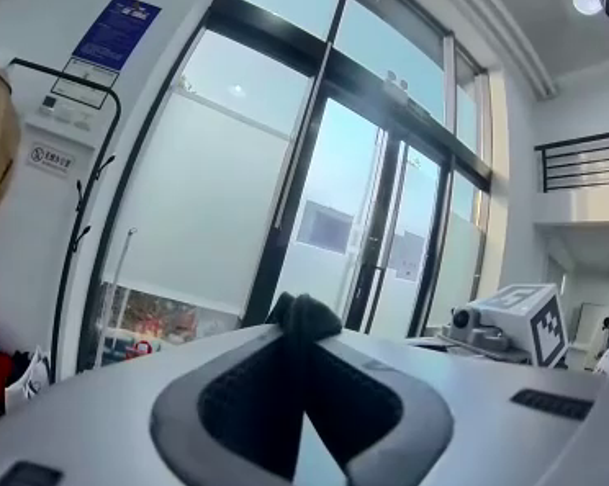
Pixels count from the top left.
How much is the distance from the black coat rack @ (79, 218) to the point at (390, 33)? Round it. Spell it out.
three hundred ten centimetres
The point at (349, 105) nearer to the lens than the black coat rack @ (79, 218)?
no
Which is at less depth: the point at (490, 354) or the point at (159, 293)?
the point at (490, 354)
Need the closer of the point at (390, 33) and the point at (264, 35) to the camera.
the point at (264, 35)
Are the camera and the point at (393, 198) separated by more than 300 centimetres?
no
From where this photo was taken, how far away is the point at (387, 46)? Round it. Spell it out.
two hundred centimetres
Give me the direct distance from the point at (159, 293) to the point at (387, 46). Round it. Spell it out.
two hundred ninety-seven centimetres
